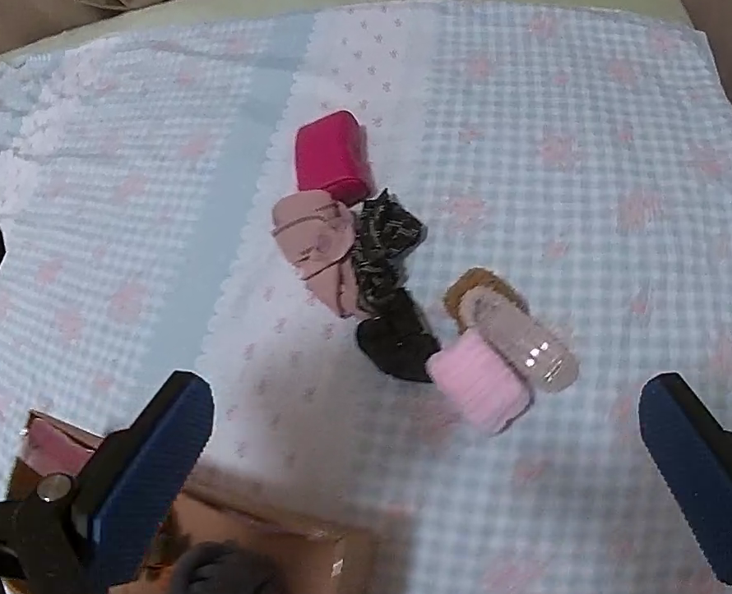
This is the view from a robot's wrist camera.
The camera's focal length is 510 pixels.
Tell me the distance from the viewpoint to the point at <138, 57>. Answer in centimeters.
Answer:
72.4 centimeters
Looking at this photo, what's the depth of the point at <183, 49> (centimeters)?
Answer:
69.6 centimeters
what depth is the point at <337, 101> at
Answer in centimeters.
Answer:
57.1 centimeters
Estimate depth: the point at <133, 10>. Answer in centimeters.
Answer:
84.1 centimeters
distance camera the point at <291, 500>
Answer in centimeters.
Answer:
39.8 centimeters
